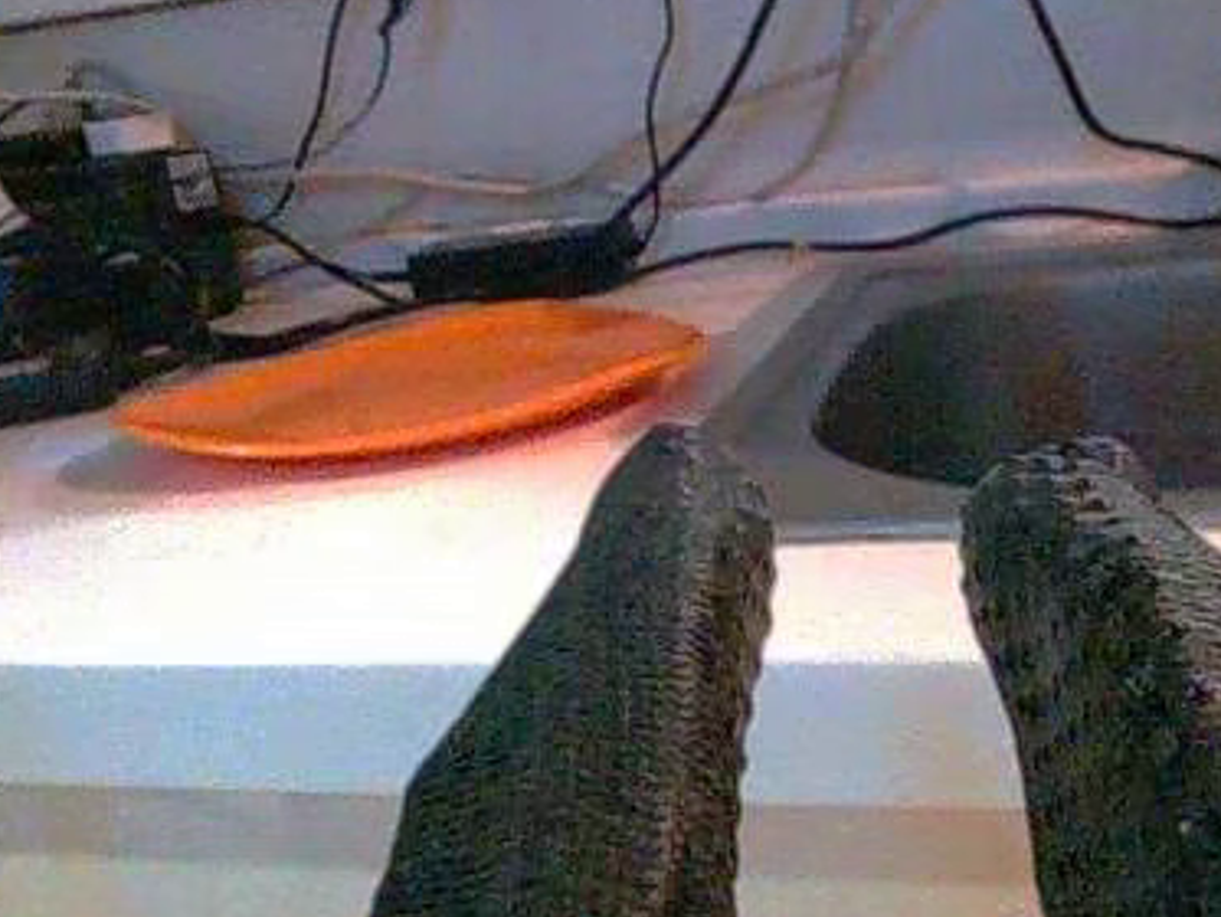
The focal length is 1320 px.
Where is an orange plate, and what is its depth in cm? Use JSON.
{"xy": [234, 411], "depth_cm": 54.3}
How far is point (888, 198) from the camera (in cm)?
78.3
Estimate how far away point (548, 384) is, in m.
0.53
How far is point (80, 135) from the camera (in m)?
0.81
